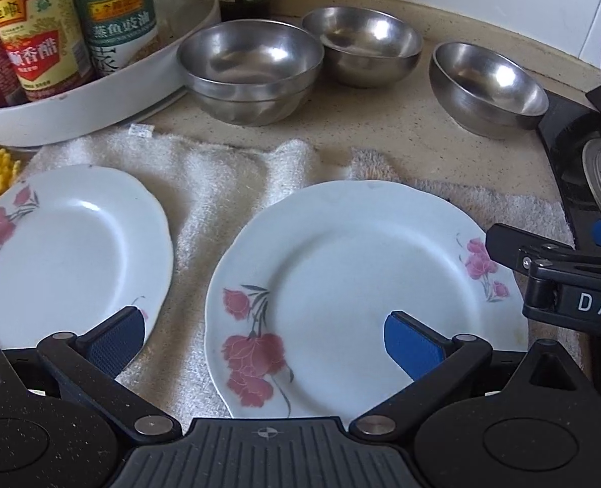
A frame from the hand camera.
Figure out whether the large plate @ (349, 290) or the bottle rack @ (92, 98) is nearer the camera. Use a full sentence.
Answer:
Out of the bottle rack @ (92, 98) and the large plate @ (349, 290), closest to the camera is the large plate.
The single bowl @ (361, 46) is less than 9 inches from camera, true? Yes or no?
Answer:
No.
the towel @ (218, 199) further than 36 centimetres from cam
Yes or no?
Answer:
No.
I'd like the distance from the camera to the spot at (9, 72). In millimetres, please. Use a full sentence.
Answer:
Seen from the camera, the spot at (9, 72) lies at a depth of 208 millimetres.
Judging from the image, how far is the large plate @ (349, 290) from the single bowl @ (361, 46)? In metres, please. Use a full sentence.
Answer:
The actual distance between the large plate @ (349, 290) and the single bowl @ (361, 46) is close to 0.240 metres.
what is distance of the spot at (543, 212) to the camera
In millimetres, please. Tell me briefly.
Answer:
The depth of the spot at (543, 212) is 251 millimetres.
